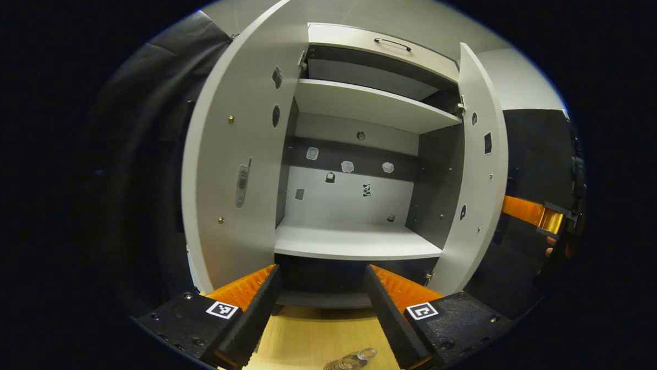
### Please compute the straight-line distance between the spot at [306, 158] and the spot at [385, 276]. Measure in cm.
53.2 cm

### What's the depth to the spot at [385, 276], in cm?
11.8 cm

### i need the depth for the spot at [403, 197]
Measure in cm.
62.2 cm

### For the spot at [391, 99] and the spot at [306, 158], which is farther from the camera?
the spot at [306, 158]

